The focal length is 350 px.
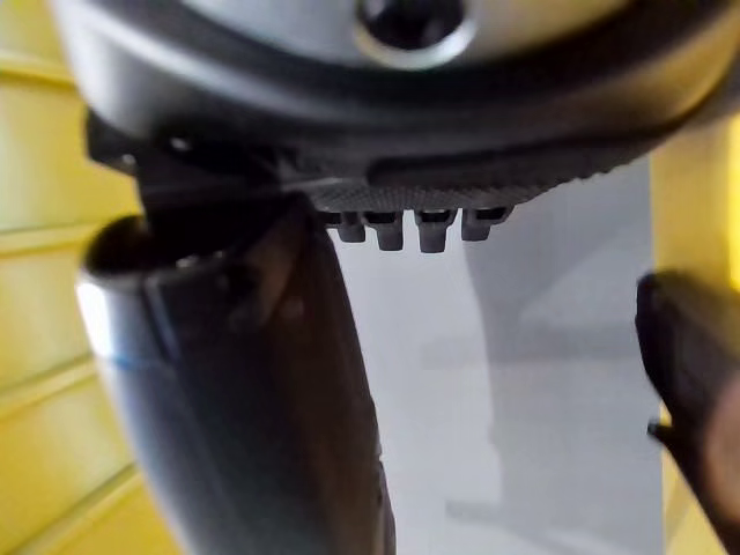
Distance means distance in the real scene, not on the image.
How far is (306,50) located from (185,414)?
4.8cm

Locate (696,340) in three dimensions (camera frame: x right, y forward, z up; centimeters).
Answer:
(5.7, 6.3, -1.0)

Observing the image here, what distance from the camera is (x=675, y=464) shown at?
0.07 m

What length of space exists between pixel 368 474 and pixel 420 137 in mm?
58

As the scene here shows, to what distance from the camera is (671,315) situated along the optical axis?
0.227 feet

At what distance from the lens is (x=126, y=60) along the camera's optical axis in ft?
0.14

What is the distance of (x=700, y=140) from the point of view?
0.198 feet

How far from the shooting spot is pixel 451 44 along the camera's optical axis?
4.1 cm

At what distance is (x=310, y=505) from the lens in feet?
0.18

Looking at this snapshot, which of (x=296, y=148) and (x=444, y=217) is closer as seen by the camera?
(x=296, y=148)

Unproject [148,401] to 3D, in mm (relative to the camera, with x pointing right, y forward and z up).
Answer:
(-29, 45, -15)

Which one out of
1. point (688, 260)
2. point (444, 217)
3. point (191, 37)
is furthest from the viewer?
point (444, 217)

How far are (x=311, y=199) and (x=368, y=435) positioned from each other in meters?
0.04

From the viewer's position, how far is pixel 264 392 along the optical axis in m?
0.05

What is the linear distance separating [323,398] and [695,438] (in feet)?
0.23

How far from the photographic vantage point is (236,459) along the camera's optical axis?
0.05m

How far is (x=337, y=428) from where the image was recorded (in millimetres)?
57

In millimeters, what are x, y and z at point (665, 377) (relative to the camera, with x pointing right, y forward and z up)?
(58, 71, -19)

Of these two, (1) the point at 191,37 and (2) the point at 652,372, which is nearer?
(1) the point at 191,37

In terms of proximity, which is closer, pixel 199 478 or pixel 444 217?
pixel 199 478

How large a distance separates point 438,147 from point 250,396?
0.04 meters

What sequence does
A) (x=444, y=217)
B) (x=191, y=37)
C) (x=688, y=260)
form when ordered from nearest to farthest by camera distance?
(x=191, y=37), (x=688, y=260), (x=444, y=217)
